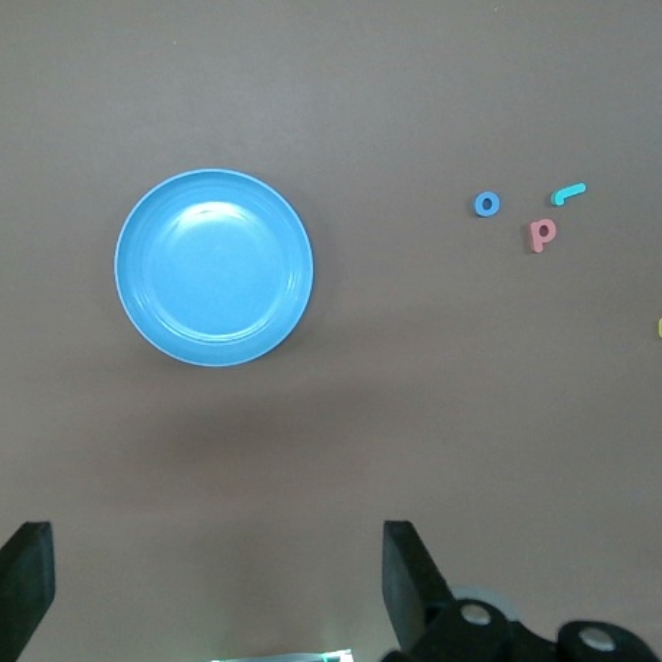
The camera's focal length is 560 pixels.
The real width of the blue plate near (214,251) is roughly 196 mm.
